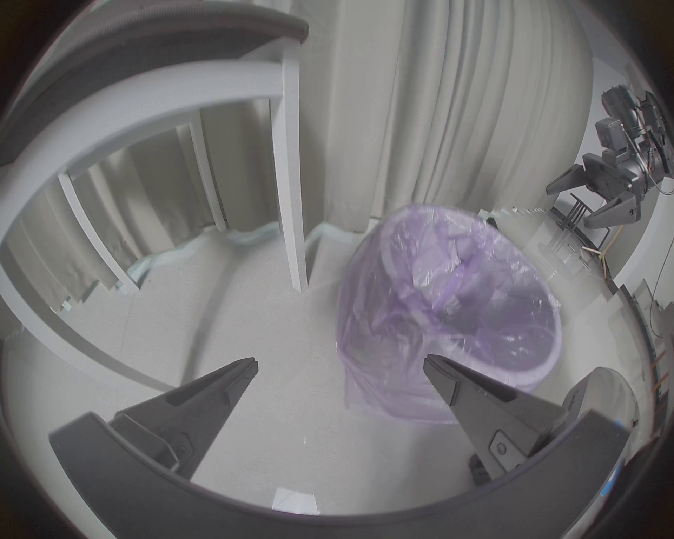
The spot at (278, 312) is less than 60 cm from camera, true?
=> Yes.
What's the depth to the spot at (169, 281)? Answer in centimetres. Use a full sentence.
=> From where the picture was taken, the spot at (169, 281) is about 38.8 cm away.
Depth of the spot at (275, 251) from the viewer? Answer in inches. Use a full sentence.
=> The spot at (275, 251) appears at a camera distance of 19.5 in.
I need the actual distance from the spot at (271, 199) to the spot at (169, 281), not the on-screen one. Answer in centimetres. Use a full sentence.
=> Going straight from the spot at (271, 199) to the spot at (169, 281) covers 37.3 cm.
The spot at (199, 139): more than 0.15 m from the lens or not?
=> Yes.
